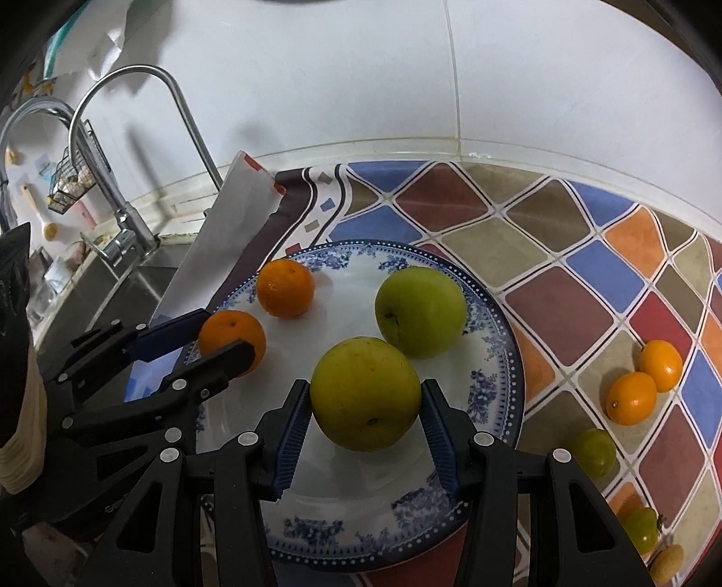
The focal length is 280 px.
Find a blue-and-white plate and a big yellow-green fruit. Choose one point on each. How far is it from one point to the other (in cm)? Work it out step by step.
Blue-and-white plate: pixel (352, 510), depth ≈ 10.7 cm
Big yellow-green fruit: pixel (364, 386), depth ≈ 10.0 cm
Difference across the image ≈ 6.6 cm
Depth difference = 10.7 - 10.0 = 0.7 cm
Straight-line distance = sqrt(difference across the image^2 + depth difference^2) = sqrt(6.6^2 + 0.7^2) = 6.6 cm
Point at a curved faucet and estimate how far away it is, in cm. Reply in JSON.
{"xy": [186, 115], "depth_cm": 16.3}
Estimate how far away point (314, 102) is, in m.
0.23
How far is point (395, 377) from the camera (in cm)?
10.3
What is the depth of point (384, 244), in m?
0.21
